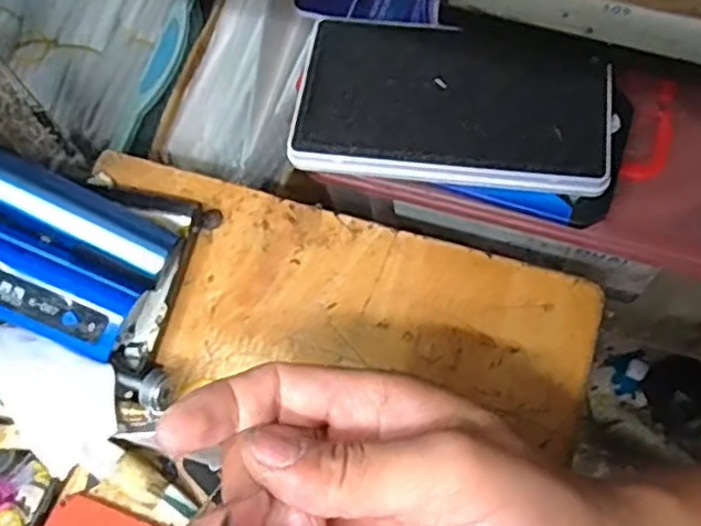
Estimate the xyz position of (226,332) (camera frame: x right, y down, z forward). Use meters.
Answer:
(-0.061, 0.034, 0.377)

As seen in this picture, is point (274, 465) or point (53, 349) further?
point (53, 349)

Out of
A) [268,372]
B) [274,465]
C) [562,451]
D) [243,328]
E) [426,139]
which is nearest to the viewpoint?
[274,465]

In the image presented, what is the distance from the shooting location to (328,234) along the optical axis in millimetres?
389

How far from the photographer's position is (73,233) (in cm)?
36.3

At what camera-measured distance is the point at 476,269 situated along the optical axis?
0.37m

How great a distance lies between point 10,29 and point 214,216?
0.969ft

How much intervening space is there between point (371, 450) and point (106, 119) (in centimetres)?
39.3

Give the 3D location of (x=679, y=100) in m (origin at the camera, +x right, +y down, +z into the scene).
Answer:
(0.207, -0.102, 0.443)

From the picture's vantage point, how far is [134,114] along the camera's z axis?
544mm

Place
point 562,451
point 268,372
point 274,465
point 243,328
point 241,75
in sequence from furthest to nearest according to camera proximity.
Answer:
point 241,75 → point 243,328 → point 562,451 → point 268,372 → point 274,465

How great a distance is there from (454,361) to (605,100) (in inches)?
6.93

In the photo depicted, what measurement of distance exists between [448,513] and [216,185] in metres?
0.24

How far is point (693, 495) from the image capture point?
25.3 cm

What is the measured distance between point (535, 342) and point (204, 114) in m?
0.29

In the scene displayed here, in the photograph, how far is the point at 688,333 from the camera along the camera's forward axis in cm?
51.2

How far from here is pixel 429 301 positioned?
371mm

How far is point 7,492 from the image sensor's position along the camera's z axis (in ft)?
1.17

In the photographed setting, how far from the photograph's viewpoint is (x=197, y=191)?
0.41 metres

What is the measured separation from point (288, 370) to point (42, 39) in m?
0.43

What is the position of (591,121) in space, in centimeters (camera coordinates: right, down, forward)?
(13.6, -8.0, 40.2)

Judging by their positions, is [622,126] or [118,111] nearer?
[622,126]

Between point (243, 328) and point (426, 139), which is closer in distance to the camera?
point (243, 328)
